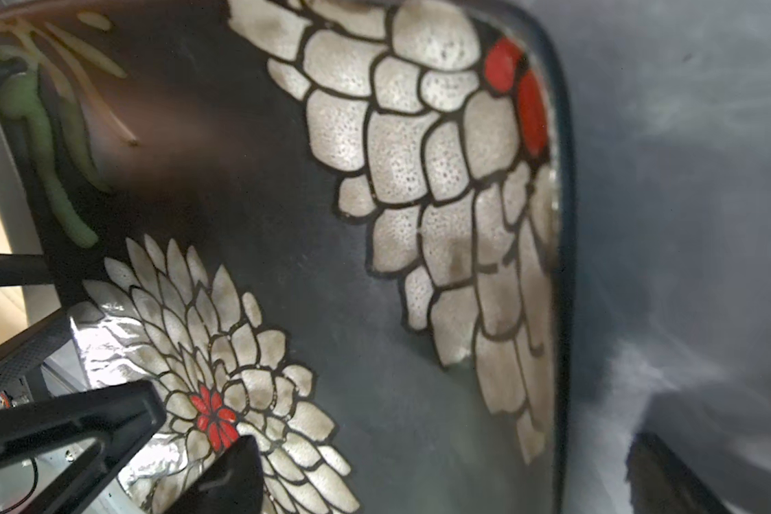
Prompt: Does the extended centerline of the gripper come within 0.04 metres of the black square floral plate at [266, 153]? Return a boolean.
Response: false

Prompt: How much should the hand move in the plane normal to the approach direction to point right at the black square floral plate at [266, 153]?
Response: Shift 4.3 centimetres left and 4.5 centimetres up.

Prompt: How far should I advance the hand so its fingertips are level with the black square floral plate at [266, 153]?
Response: Around 4.5 centimetres forward.

